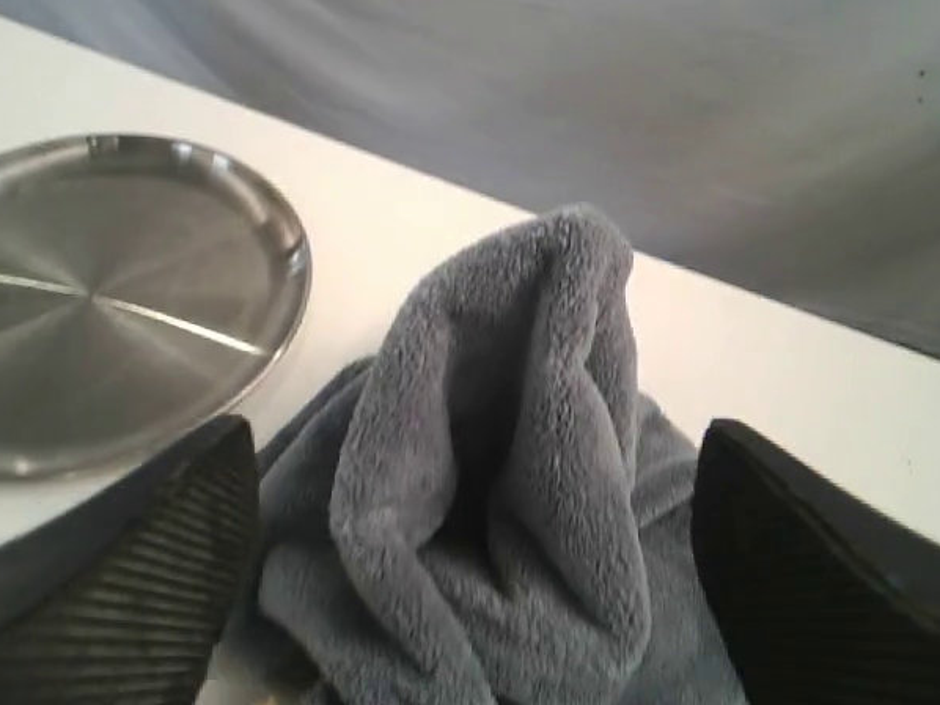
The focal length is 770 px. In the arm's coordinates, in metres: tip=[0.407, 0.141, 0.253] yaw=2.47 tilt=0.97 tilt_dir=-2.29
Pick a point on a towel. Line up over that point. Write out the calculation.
Towel: at (477, 496)
Spot straight below the gripper: (425, 697)
Error right in the image ≈ 0.020 m
Error up in the image ≈ 0.077 m
Image right, in the arm's axes = (cos(yaw), sin(yaw)) = (cos(2.47), sin(2.47)) = (-0.783, 0.622)
Image up, in the arm's axes = (-sin(yaw), cos(yaw)) = (-0.622, -0.783)
Move = error right * image right + error up * image up = 0.020 * (-0.783, 0.622) + 0.077 * (-0.622, -0.783) = (-0.064, -0.048) m
Target = tip + move = (0.407, 0.141) + (-0.064, -0.048) = (0.343, 0.093) m
Length of the move = sqrt((-0.064)^2 + (-0.048)^2) = 0.080 m
Already lined up (within 0.02 m)? 0.080 >= 0.02, so no
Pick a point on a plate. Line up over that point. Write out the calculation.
Plate: at (139, 265)
Spot straight below the gripper: (425, 697)
Error right in the image ≈ -0.183 m
Error up in the image ≈ 0.254 m
Image right, in the arm's axes = (cos(yaw), sin(yaw)) = (cos(2.47), sin(2.47)) = (-0.783, 0.622)
Image up, in the arm's axes = (-sin(yaw), cos(yaw)) = (-0.622, -0.783)
Move = error right * image right + error up * image up = -0.183 * (-0.783, 0.622) + 0.254 * (-0.622, -0.783) = (-0.015, -0.313) m
Target = tip + move = (0.407, 0.141) + (-0.015, -0.313) = (0.392, -0.172) m
Length of the move = sqrt((-0.015)^2 + (-0.313)^2) = 0.313 m
Already lined up (within 0.02 m)? 0.313 >= 0.02, so no
